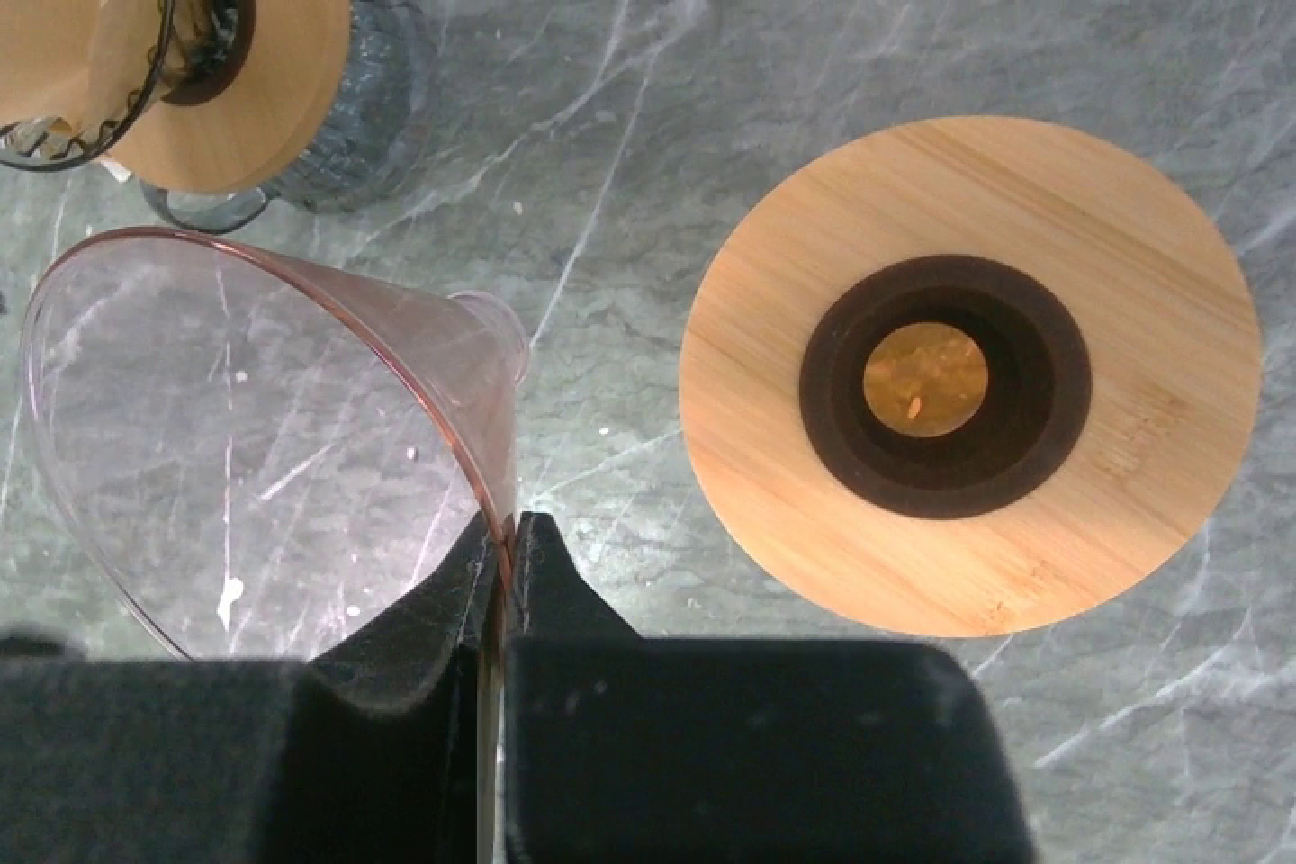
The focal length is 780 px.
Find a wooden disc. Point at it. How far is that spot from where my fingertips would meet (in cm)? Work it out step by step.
Where the fingertips would meet: at (516, 527), depth: about 14.9 cm
Wooden disc: at (1012, 193), depth: about 16.9 cm
Forward = object depth - fingertip depth = 16.9 - 14.9 = 2.0 cm
Right of the fingertips: about 10.7 cm
Down from the fingertips: about -7.0 cm
Straight-line distance = sqrt(forward^2 + right^2 + down^2) = sqrt(2.0^2 + 10.7^2 + (-7.0)^2) = 12.9 cm
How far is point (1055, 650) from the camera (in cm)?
30.8
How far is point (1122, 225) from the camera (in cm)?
16.3
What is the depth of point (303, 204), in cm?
37.0
